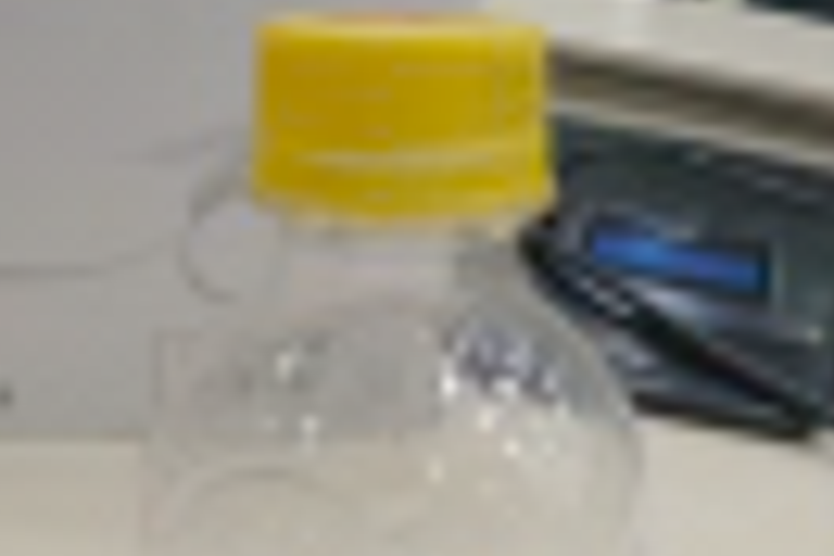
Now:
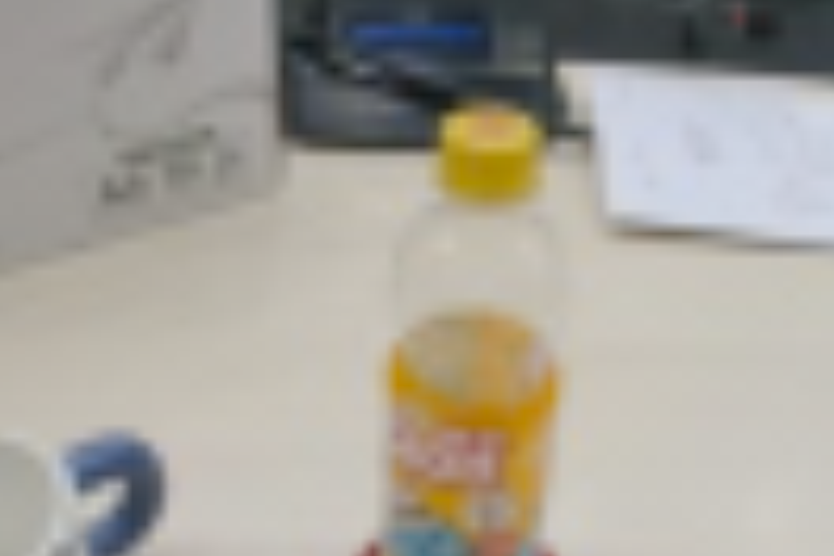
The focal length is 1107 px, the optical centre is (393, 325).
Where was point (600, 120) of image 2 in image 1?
out of view
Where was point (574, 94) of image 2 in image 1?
out of view
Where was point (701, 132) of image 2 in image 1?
out of view
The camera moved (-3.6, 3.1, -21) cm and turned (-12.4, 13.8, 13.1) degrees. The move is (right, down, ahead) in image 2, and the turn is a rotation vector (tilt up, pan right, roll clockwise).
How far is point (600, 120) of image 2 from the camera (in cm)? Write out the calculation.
In image 1: out of view, so can't triangulate
Estimated depth ≈ 78.1 cm
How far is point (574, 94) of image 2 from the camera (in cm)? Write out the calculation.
In image 1: out of view, so can't triangulate
Estimated depth ≈ 84.1 cm
